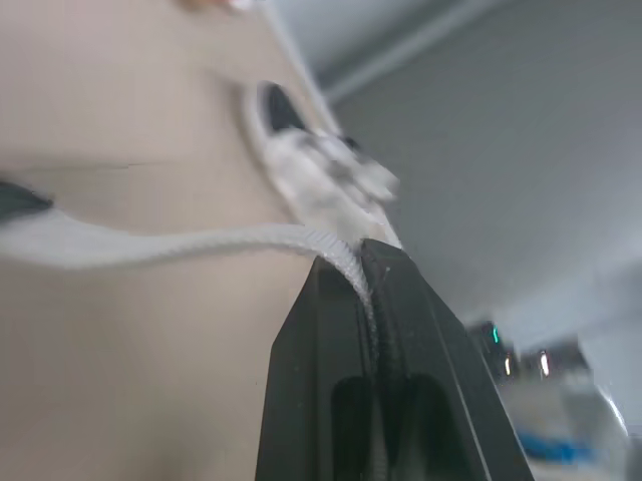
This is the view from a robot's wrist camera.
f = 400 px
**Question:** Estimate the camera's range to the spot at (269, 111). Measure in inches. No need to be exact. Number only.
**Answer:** 13

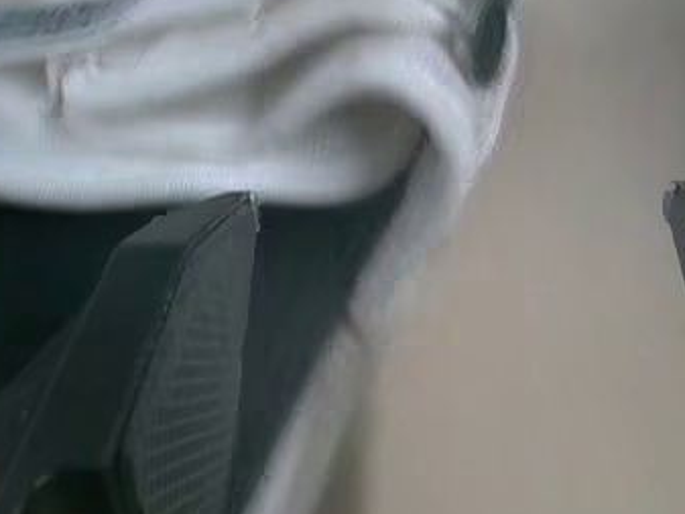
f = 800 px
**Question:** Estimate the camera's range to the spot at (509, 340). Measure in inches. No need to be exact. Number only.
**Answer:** 6

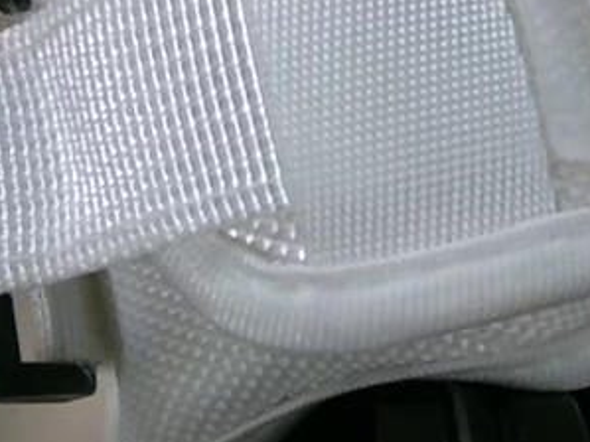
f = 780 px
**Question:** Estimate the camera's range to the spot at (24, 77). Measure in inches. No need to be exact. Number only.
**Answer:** 3

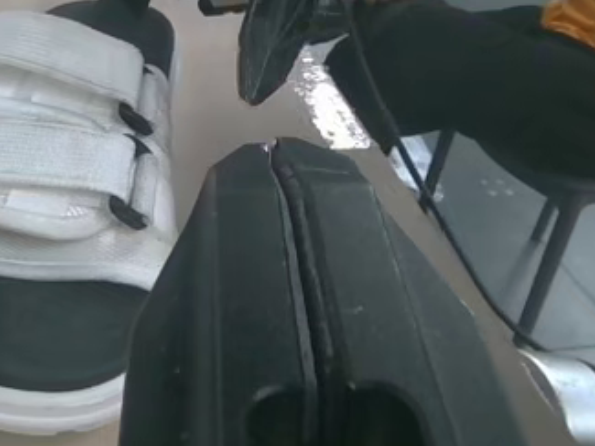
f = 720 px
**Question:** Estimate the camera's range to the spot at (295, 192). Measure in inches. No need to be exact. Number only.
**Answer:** 3

